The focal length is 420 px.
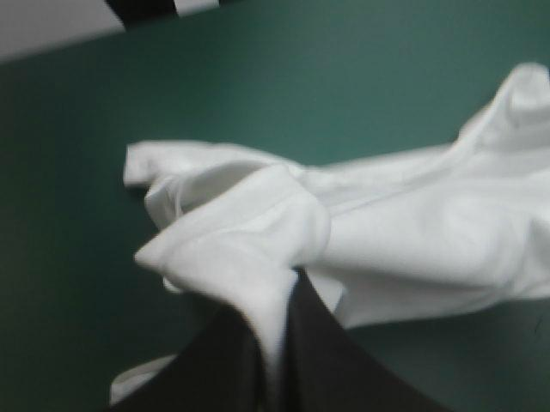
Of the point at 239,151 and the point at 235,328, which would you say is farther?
the point at 239,151

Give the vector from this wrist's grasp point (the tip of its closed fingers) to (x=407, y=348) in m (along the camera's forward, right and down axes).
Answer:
(0.254, 0.117, 0.112)

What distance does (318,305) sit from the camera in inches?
3.69

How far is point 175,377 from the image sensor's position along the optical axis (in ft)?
0.22

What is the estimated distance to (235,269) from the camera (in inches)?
4.09

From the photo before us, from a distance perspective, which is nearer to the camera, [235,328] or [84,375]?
[235,328]

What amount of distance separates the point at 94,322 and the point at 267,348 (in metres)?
0.38

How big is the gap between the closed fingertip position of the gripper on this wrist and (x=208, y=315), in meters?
0.32

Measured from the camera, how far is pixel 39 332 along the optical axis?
0.41m

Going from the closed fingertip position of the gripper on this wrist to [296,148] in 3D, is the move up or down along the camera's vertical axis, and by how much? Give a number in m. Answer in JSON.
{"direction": "up", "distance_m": 0.074}

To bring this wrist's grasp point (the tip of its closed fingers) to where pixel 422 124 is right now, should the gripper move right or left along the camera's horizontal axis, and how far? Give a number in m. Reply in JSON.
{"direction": "right", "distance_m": 0.178}

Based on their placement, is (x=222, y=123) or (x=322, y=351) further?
(x=222, y=123)

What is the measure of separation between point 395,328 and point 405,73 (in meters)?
0.32

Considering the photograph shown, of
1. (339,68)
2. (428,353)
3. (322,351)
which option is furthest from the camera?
(339,68)

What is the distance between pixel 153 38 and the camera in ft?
1.83

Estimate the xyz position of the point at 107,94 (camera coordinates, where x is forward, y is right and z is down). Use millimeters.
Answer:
(522, -200, -110)

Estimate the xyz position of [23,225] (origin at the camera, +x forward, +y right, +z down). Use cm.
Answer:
(45.5, -26.2, 4.3)

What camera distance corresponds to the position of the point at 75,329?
1.356 feet

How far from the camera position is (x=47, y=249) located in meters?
0.44

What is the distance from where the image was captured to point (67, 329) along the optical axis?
413 millimetres

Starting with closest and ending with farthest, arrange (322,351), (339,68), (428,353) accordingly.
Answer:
(322,351)
(428,353)
(339,68)

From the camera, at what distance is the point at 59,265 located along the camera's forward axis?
1.436 feet

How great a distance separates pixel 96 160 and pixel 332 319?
0.46 metres

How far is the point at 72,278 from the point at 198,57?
0.30 m

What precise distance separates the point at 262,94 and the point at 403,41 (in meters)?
0.20

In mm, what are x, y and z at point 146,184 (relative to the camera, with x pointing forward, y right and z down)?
(472, -139, -1)

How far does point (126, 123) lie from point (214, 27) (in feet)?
0.58
